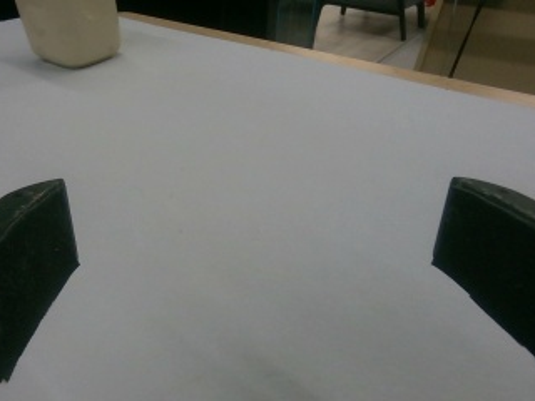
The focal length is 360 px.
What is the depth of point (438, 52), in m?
1.363
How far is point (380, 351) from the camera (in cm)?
14.5
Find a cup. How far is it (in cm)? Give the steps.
Pixel: (69, 30)
Edge pixels: (27, 34), (119, 34)
Apparent size = 119 - 27 = 92 px
Real size: about 9.5 cm
Distance = focal length * real size / apparent size = 360 * 9.5 / 92 = 37.2 cm
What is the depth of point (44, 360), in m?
0.143
